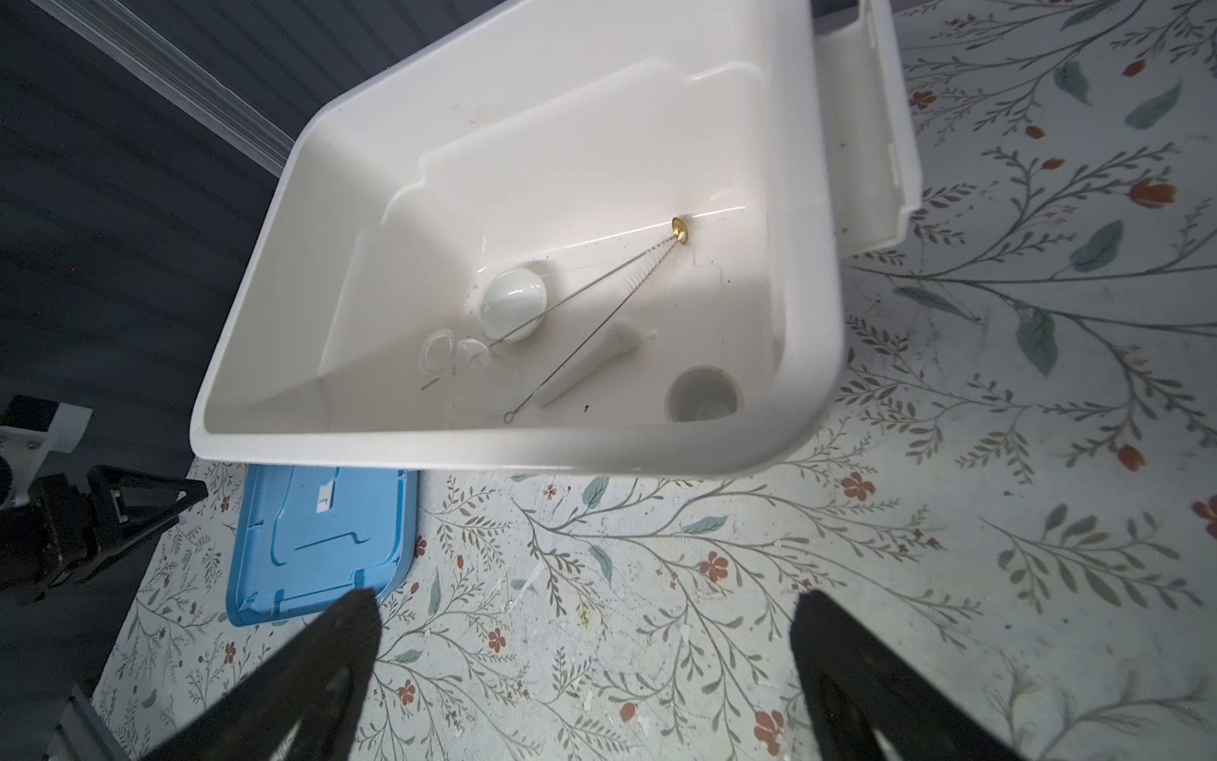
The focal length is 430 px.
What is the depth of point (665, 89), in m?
0.248
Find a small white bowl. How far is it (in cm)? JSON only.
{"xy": [513, 302], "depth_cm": 37.3}
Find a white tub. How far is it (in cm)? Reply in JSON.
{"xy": [580, 122], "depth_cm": 27.6}
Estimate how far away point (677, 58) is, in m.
0.235
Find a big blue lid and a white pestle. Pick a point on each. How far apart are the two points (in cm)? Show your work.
Big blue lid: at (327, 524), depth ~ 41.7 cm
White pestle: at (618, 342), depth ~ 32.4 cm
Offset in the image plane ~ 32.1 cm
Depth offset = 41.7 - 32.4 = 9.3 cm
Straight-line distance = sqrt(offset in the image plane**2 + depth offset**2) = sqrt(32.1**2 + 9.3**2) = 33.4 cm
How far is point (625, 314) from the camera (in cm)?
33.6
